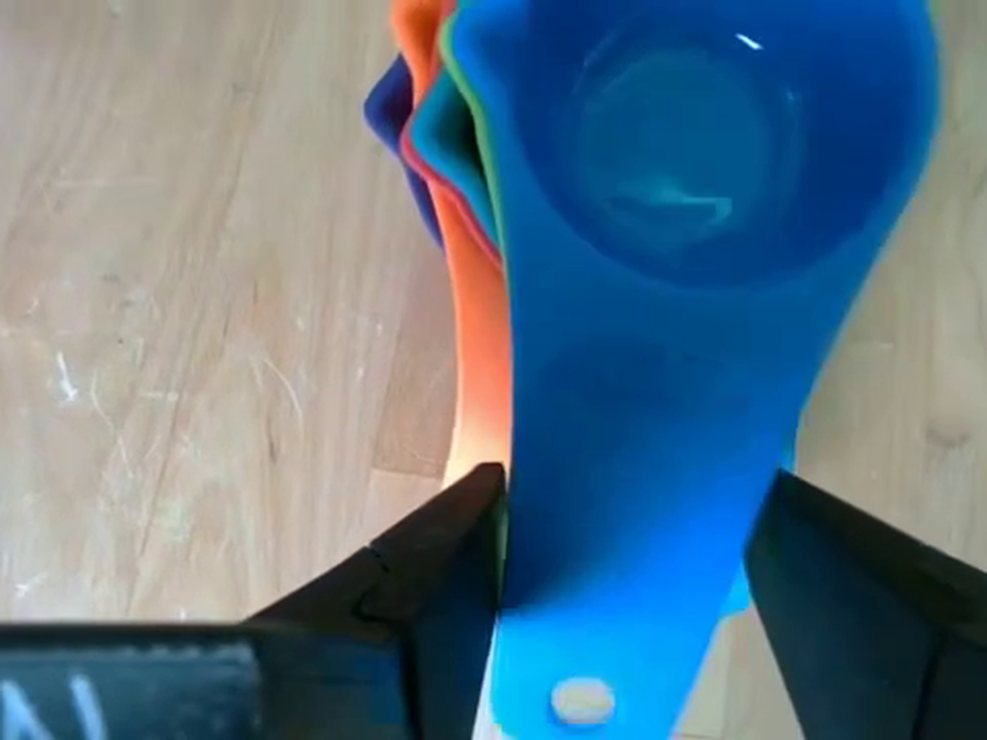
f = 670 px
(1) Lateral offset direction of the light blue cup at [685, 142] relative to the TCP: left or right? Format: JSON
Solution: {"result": "right"}
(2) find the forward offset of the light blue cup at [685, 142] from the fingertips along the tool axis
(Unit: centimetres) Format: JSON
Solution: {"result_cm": 1.5}
